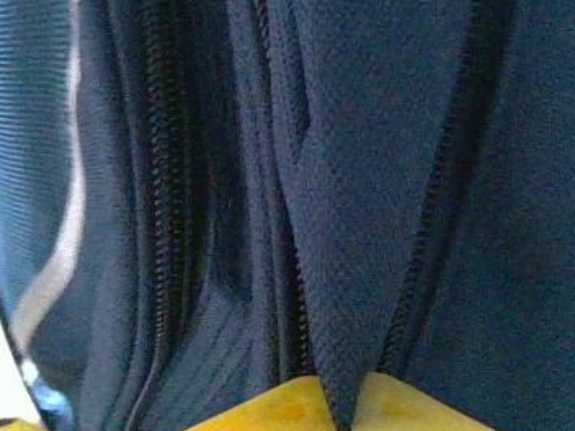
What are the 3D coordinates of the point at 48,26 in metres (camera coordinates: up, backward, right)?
(0.044, -0.150, -0.055)

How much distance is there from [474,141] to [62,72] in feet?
0.317

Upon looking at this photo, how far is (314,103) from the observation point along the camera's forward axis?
8.7 centimetres

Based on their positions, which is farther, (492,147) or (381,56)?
(492,147)

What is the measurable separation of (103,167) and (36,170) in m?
0.029

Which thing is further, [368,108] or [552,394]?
[552,394]

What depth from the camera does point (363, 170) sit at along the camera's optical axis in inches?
3.53

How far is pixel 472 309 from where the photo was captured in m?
0.124

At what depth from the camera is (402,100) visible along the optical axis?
0.092m

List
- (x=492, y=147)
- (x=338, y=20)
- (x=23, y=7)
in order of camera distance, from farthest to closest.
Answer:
(x=23, y=7) → (x=492, y=147) → (x=338, y=20)

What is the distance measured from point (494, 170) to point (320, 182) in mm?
44

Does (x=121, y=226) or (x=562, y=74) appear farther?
(x=121, y=226)

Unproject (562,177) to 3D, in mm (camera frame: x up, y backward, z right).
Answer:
(7, -114, 50)

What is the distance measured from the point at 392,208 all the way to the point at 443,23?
0.029 meters

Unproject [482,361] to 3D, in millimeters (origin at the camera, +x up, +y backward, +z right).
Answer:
(-29, -126, 39)

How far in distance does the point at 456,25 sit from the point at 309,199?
36 millimetres

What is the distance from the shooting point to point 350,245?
0.089 metres

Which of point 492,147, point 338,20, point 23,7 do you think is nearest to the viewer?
point 338,20

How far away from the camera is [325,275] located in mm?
88

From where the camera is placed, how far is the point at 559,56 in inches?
4.21

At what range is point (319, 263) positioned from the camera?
8.8 centimetres

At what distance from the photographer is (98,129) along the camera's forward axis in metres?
0.148

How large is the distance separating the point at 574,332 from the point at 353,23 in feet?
0.254
